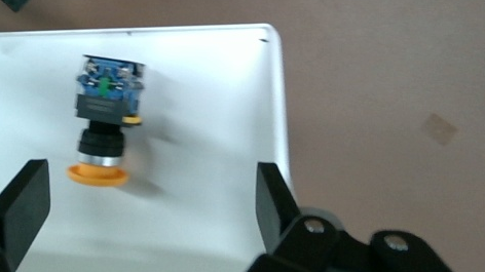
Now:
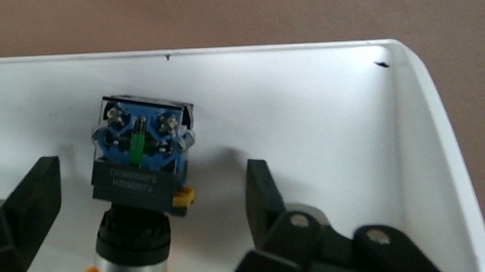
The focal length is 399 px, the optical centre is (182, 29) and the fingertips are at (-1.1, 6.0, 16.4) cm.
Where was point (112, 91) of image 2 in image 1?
[91, 53]
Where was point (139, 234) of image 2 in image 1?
[104, 138]
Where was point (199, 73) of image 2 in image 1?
[147, 44]
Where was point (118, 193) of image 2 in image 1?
[91, 113]
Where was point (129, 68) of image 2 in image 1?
[104, 39]
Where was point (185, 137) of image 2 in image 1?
[136, 83]
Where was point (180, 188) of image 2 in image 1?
[129, 115]
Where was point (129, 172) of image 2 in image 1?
[98, 100]
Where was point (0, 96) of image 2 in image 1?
[18, 57]
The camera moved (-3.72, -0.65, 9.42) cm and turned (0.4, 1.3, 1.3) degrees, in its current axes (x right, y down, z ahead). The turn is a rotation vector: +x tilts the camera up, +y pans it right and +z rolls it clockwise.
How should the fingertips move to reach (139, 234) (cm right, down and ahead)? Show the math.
In image 1: (104, 138)
Lens distortion: small
Corrected for the turn = (104, 138) rotated by (-0.4, -1.3, -1.3) degrees = (97, 143)
Shift in y = 143 - 234 = -91 px
Pixels from centre = 143 - 29 = 114 px
Depth = (focal length × move down - pixels from centre × move ahead) / shift = (399 × (-0.65) - 114 × 9.42) / (-91) = (-259.35 - 1073.88) / (-91) = -1333.23 / (-91) = 14.7 cm
Right of the camera = (x - centre x) × depth / focal length = (139 - 182) × 14.7 / 399 = -1.6 cm
Down from the camera = (y - centre y) × depth / focal length = (234 - 29) × 14.7 / 399 = 7.6 cm
From the fingertips = (right, down, depth) - fingertips = (-1.6, 7.6, 14.7) - (-1.1, 6.0, 16.4) = (-0.5, 1.6, -1.7) cm
If I closed now, would that point be between the fingertips? maybe
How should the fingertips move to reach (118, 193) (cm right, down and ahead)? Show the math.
In image 1: (91, 113)
Lens distortion: small
Corrected for the turn = (91, 113) rotated by (-0.4, -1.3, -1.3) degrees = (83, 119)
Shift in y = 119 - 193 = -74 px
Pixels from centre = 119 - 29 = 90 px
Depth = (focal length × move down - pixels from centre × move ahead) / shift = (399 × (-0.65) - 90 × 9.42) / (-74) = (-259.35 - 847.8) / (-74) = -1107.15 / (-74) = 15.0 cm
Right of the camera = (x - centre x) × depth / focal length = (118 - 182) × 15.0 / 399 = -2.4 cm
Down from the camera = (y - centre y) × depth / focal length = (193 - 29) × 15.0 / 399 = 6.2 cm
From the fingertips = (right, down, depth) - fingertips = (-2.4, 6.2, 15.0) - (-1.1, 6.0, 16.4) = (-1.3, 0.2, -1.4) cm
If I closed now, would that point be between the fingertips? yes
